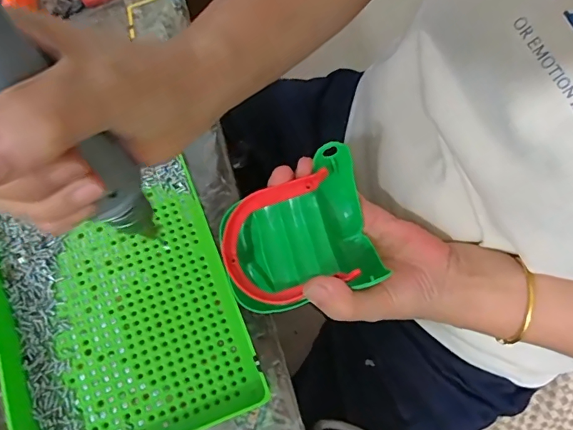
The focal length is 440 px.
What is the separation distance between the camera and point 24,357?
294mm

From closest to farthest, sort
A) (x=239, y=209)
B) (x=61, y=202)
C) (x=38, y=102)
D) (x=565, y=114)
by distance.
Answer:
(x=38, y=102)
(x=61, y=202)
(x=565, y=114)
(x=239, y=209)

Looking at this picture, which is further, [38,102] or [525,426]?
[525,426]

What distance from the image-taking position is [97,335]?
30.5cm

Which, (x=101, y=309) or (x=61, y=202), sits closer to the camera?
(x=61, y=202)

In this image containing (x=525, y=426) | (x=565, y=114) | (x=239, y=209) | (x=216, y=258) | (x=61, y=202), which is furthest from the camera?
(x=525, y=426)

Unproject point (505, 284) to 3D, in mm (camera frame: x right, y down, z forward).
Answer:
(147, 47, 290)

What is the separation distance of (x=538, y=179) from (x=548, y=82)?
0.158 feet

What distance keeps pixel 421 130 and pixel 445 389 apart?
0.839 feet

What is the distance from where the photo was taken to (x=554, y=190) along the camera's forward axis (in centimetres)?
22.0

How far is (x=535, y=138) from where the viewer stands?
0.218 m

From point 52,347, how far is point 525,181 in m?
0.313

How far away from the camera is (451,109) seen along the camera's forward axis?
0.265m

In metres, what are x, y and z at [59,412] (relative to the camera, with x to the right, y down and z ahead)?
(-0.145, 0.127, 0.283)

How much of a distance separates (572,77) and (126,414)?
31.4 cm

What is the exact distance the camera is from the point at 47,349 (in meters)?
0.300

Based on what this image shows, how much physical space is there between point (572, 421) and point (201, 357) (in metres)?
0.443

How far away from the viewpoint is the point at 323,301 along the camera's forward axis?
0.252 meters

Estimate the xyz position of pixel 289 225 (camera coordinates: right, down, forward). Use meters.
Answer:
(0.003, 0.008, 0.297)

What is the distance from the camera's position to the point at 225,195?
36.4cm

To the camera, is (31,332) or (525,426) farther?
(525,426)

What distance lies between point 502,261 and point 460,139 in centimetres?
9.3

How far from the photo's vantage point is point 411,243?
305 millimetres
